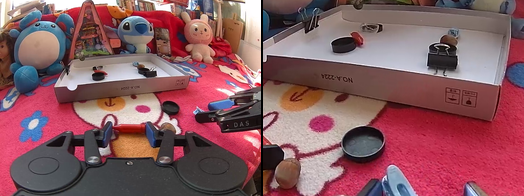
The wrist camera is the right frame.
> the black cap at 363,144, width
approx. 0.034 meters
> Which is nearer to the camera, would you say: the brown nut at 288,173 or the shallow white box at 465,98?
the brown nut
